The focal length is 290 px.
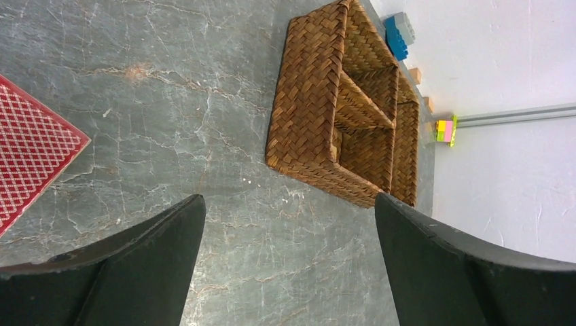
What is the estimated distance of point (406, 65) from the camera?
28.25 inches

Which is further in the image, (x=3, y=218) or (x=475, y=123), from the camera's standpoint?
(x=475, y=123)

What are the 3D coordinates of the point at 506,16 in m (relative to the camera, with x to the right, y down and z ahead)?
(0.405, -0.279, 0.552)

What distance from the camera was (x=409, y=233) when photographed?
0.343ft

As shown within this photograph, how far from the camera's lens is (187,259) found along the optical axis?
0.404 ft

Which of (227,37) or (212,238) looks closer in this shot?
(212,238)

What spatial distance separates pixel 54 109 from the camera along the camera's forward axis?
169 mm

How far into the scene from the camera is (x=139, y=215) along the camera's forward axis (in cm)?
20.4

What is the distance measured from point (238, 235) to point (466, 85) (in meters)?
0.740

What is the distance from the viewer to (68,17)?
17.7 centimetres

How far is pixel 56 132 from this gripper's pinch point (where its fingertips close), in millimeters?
128

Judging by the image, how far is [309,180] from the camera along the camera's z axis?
1.130 ft

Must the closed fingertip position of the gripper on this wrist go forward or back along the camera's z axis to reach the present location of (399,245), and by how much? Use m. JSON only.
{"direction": "back", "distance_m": 0.035}

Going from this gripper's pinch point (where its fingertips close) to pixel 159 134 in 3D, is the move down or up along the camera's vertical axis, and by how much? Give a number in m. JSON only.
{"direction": "up", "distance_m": 0.041}

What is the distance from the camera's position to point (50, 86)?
0.169 m

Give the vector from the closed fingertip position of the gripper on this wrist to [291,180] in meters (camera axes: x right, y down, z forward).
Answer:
(0.001, 0.001, 0.190)

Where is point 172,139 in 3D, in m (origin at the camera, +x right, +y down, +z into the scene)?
(-0.093, -0.019, 0.227)

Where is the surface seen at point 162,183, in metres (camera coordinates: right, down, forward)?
(-0.098, 0.014, 0.219)

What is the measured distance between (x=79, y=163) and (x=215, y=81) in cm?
12.6

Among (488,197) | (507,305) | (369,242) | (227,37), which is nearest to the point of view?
(507,305)

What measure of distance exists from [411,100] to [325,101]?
26.4cm

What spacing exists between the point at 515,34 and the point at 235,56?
0.609 metres

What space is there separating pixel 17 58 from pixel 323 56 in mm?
232

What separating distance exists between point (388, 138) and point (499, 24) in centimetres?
40.9

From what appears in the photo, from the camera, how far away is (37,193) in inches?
5.84

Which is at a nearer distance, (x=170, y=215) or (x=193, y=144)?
(x=170, y=215)

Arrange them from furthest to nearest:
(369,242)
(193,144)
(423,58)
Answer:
(423,58) → (369,242) → (193,144)
